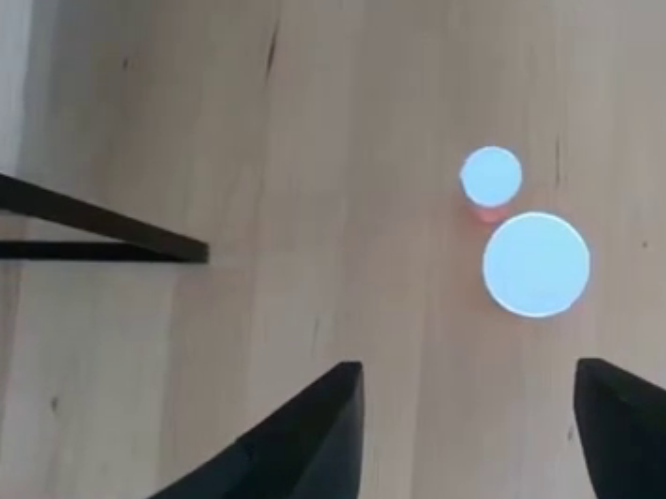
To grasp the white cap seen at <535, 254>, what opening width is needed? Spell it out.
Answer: five centimetres
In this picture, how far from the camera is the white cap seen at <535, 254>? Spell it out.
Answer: twenty-six centimetres
